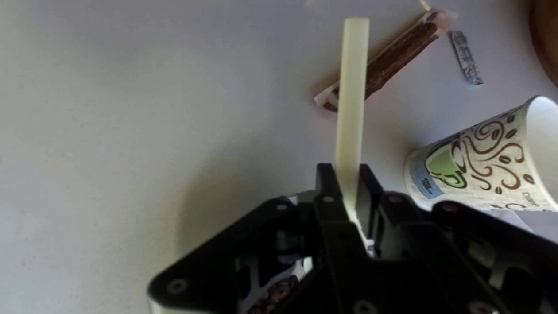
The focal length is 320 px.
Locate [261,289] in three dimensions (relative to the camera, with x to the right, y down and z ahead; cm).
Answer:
(-0.6, 4.4, 10.7)

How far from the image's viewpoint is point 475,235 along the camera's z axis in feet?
0.35

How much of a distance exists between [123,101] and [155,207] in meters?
0.07

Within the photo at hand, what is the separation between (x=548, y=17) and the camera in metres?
0.48

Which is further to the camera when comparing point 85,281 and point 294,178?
point 294,178

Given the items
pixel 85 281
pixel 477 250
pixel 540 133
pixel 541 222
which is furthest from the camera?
pixel 541 222

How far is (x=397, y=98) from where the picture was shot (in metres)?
0.33

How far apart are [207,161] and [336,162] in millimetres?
99

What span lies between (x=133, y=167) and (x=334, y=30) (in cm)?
21.9

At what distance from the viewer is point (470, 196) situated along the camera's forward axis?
0.26 meters

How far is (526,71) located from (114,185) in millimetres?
583

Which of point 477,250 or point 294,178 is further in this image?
point 294,178

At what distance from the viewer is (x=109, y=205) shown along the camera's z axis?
0.19 m

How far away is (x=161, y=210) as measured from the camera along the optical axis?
20.0 centimetres

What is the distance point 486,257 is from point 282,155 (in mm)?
161

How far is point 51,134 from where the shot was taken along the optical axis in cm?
18.1

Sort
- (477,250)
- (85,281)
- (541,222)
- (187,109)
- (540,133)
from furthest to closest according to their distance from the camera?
(541,222)
(540,133)
(187,109)
(85,281)
(477,250)

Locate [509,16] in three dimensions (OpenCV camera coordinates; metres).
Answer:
(0.361, -0.221, 0.507)

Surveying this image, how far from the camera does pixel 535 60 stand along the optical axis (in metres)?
0.52

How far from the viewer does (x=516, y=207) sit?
238mm

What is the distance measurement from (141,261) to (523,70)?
0.57 meters

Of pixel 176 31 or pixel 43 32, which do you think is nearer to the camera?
pixel 43 32

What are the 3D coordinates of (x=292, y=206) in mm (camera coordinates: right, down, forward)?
(5, 19, 122)
